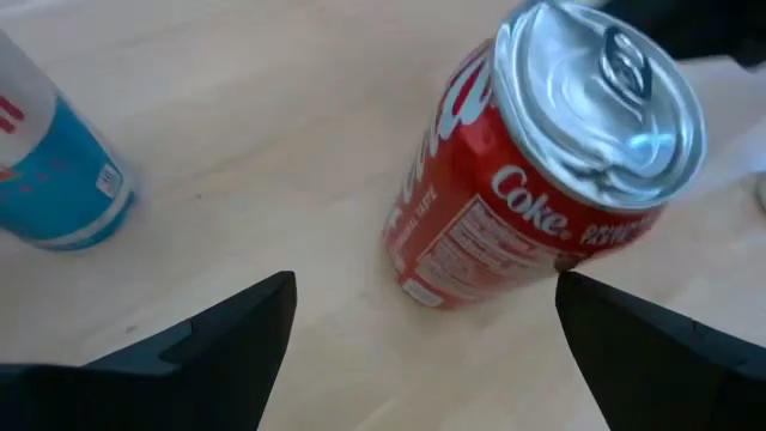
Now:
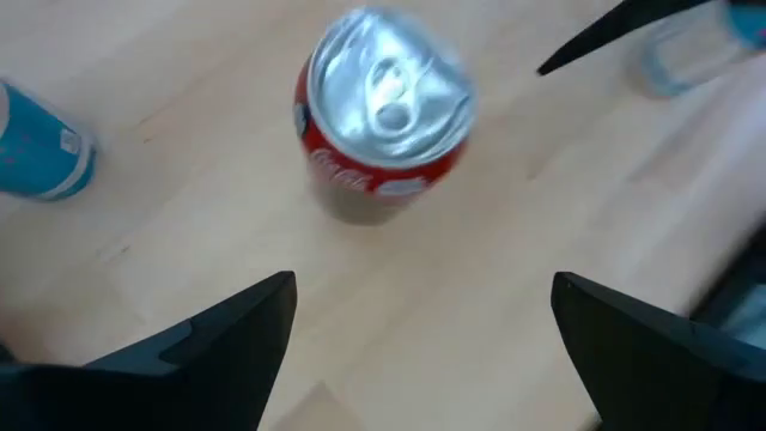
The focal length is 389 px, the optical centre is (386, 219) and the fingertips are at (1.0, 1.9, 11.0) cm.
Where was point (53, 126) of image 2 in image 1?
[96, 156]
